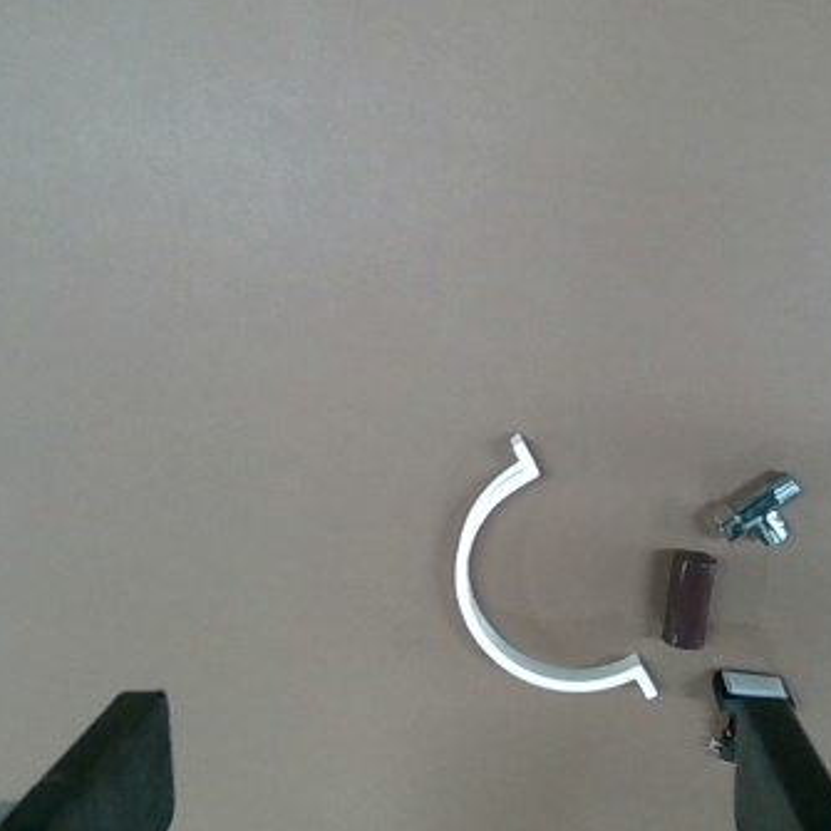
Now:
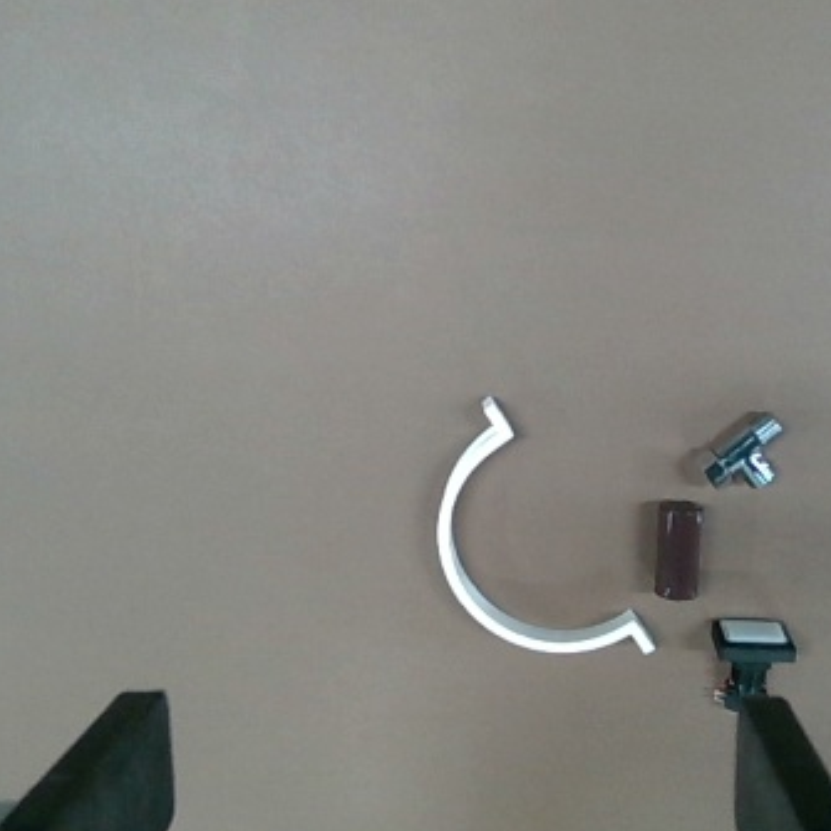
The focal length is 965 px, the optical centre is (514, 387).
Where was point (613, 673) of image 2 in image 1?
[615, 715]
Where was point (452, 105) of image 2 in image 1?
[508, 147]
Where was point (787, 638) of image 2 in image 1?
[787, 694]
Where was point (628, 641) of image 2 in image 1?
[632, 685]
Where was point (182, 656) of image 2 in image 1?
[186, 660]
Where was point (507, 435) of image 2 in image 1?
[532, 473]
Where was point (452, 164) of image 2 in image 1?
[503, 204]
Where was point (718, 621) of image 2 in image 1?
[720, 672]
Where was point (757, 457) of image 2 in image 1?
[773, 516]
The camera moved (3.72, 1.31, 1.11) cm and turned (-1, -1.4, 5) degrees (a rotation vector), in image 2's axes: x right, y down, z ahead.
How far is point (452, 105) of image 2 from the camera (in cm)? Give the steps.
Same point in image 1: (508, 147)
Lens distortion: small
Without the rotation = (508, 147) rotated by (1, 1.4, -5) degrees = (510, 130)
Disparity in x = 510 - 452 = 58 px
Pixels from centre = 510 - 514 = -4 px
Depth = (focal length * move right - pixels from centre * move ahead) / disparity = (965 * 3.72 - (-4) * 1.11) / 58 = (3589.8 - (-4.44)) / 58 = 3594.24 / 58 = 62.0 cm
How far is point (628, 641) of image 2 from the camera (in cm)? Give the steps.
Same point in image 1: (632, 685)
Lens distortion: small
Without the rotation = (632, 685) rotated by (1, 1.4, -5) degrees = (680, 655)
Disparity in x = 680 - 628 = 52 px
Pixels from centre = 680 - 514 = 166 px
Depth = (focal length * move right - pixels from centre * move ahead) / disparity = (965 * 3.72 - 166 * 1.11) / 52 = (3589.8 - 184.26) / 52 = 3405.54 / 52 = 65.5 cm
